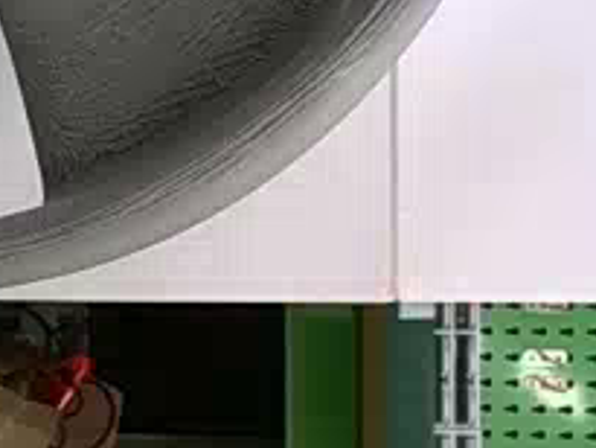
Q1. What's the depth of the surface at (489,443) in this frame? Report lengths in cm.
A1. about 120.8 centimeters

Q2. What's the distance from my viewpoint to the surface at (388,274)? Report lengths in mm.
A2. about 375 millimeters

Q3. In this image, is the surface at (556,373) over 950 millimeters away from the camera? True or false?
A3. true

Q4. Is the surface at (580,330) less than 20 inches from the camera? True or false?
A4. false

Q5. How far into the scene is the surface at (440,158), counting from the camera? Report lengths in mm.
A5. about 378 millimeters

